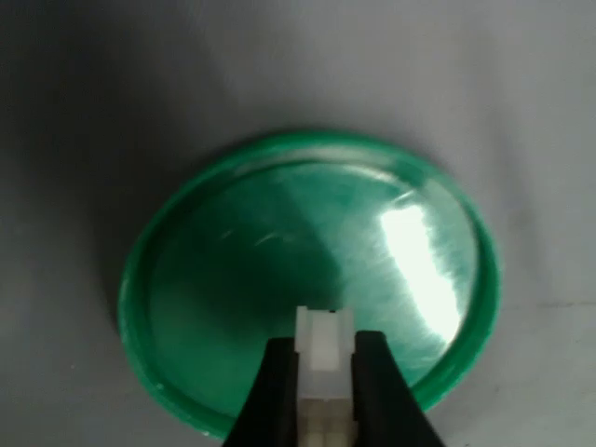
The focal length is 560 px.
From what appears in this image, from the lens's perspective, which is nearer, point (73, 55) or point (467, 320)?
point (73, 55)

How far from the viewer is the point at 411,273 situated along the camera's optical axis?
12.6 cm

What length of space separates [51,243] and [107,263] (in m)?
0.012

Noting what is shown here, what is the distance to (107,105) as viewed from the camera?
0.106 meters

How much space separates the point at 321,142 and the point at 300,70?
14 mm

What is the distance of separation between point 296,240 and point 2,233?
61 mm

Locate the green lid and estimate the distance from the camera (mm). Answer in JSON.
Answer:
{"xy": [234, 270], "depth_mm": 122}

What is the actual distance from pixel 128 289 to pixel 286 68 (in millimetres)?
57

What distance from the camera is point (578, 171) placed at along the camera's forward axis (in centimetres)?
11.9

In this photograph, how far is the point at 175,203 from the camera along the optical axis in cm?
11.2

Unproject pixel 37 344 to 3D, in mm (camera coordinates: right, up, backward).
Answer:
(-60, -28, -132)

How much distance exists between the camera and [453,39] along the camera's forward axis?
104mm

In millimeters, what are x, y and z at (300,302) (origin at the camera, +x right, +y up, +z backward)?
(0, -18, -128)

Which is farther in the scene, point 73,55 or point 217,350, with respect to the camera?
point 217,350

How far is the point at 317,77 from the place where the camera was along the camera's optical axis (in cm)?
10.6

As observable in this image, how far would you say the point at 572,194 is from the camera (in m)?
0.121

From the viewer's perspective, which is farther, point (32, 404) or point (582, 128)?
point (32, 404)

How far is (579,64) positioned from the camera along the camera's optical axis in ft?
0.353

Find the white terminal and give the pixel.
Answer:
(323, 347)
